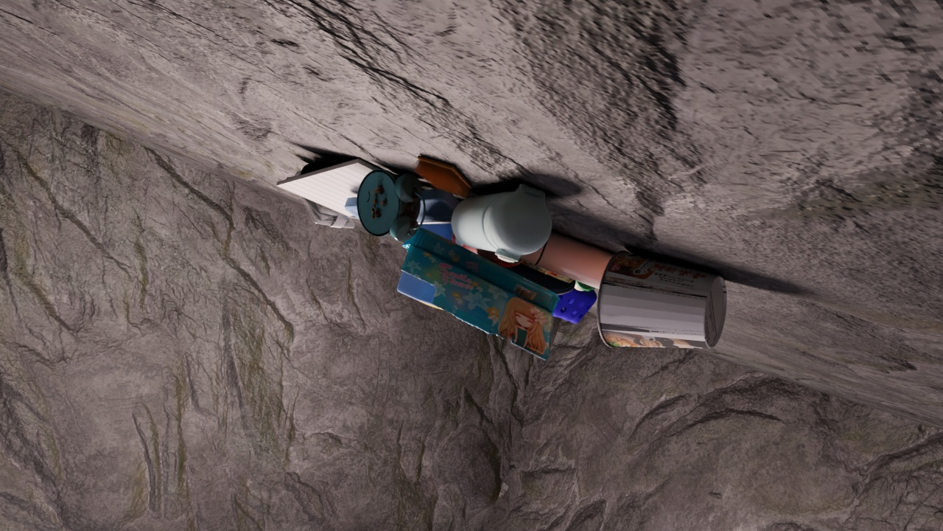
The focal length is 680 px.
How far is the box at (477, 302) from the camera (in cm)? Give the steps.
Opposite edges: (404, 258), (553, 327)
True size across the view ≈ 22.5 cm
Apparent size = √((553 − 404)² + (327 − 258)²) = 164 px
Distance = focal length × true size ÷ apparent size = 680 × 22.5 ÷ 164 = 93.3 cm
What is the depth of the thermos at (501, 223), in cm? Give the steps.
Opposite edges: (451, 223), (552, 223)
True size across the view ≈ 11.2 cm
Apparent size = 552 − 451 = 101 px
Distance = focal length × true size ÷ apparent size = 680 × 11.2 ÷ 101 = 75.4 cm
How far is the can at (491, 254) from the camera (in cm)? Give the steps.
Opposite edges: (451, 239), (517, 265)
True size across the view ≈ 10.8 cm
Apparent size = √((517 − 451)² + (265 − 239)²) = 71 px
Distance = focal length × true size ÷ apparent size = 680 × 10.8 ÷ 71 = 103.4 cm
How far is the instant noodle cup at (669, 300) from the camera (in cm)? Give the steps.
Opposite edges: (597, 301), (727, 301)
True size across the view ≈ 15.7 cm
Apparent size = 727 − 597 = 130 px
Distance = focal length × true size ÷ apparent size = 680 × 15.7 ÷ 130 = 82.1 cm
